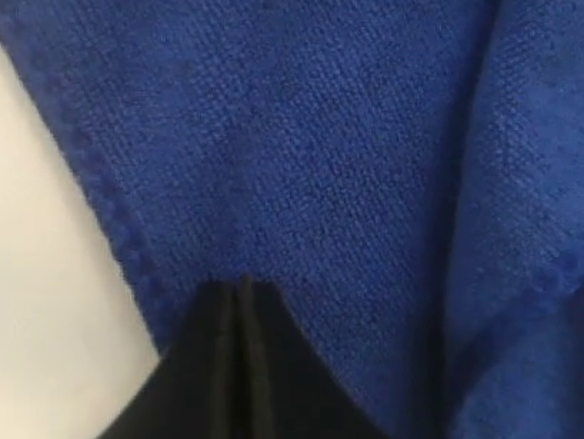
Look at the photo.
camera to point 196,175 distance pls Approximately 4.9 inches.
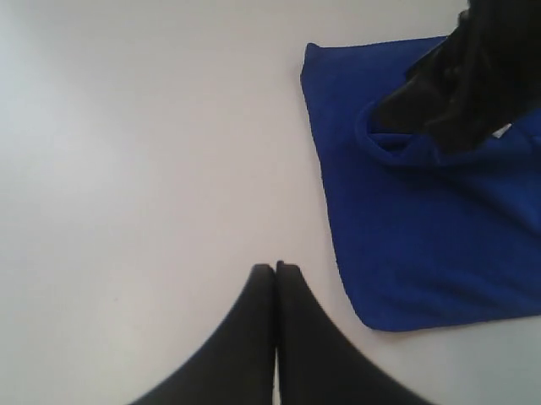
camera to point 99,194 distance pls Approximately 15.7 inches.
